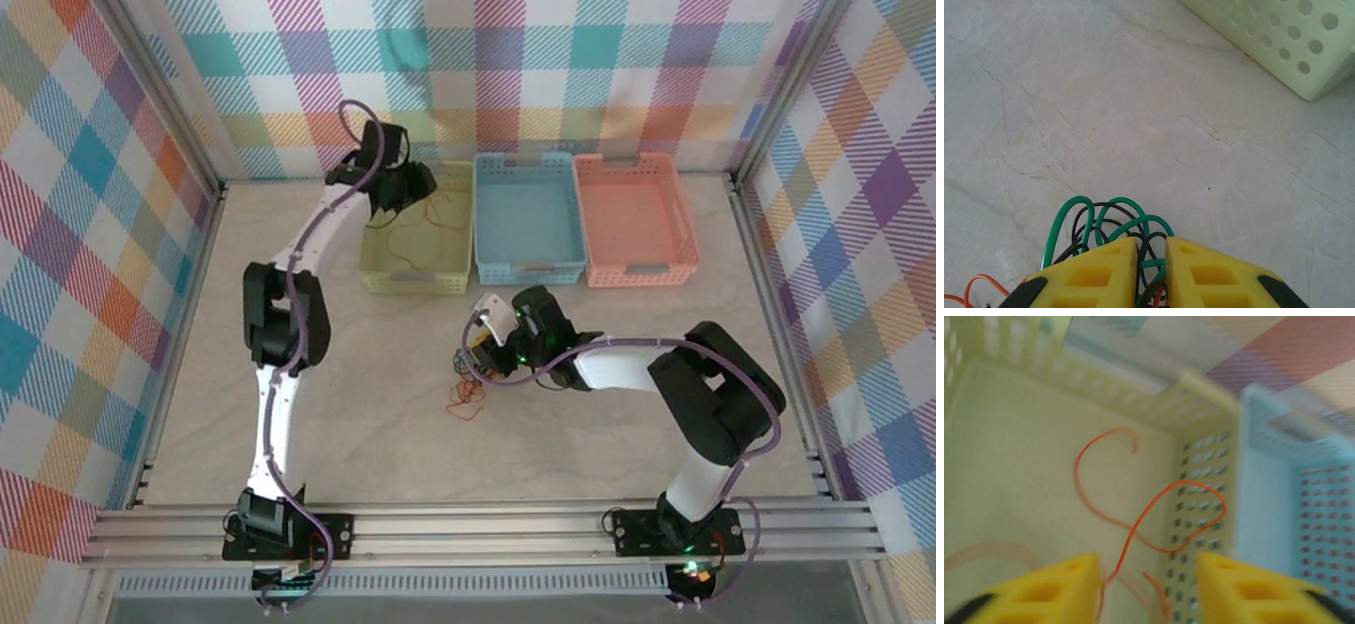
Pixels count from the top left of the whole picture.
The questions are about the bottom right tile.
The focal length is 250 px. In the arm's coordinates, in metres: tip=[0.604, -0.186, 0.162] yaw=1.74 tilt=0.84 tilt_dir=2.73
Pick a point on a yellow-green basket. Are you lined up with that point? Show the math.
Yellow-green basket: pixel (1201, 476)
Going straight down, the gripper lands at: (1062, 545)
Gap right in the picture ≈ 0.105 m
Gap up in the picture ≈ 0.057 m
Picture right, in the arm's axes = (cos(yaw), sin(yaw)) = (cos(1.74), sin(1.74)) = (-0.168, 0.986)
Picture up, in the arm's axes = (-sin(yaw), cos(yaw)) = (-0.986, -0.168)
Move = gap right · picture right + gap up · picture up = 0.105 · (-0.168, 0.986) + 0.057 · (-0.986, -0.168) = (-0.074, 0.094) m
New position = tip + move = (0.604, -0.186) + (-0.074, 0.094) = (0.530, -0.092) m
Distance to move = √((-0.074)² + 0.094²) = 0.120 m
Lined up (within 0.02 m)? 0.120 ≥ 0.02, so no
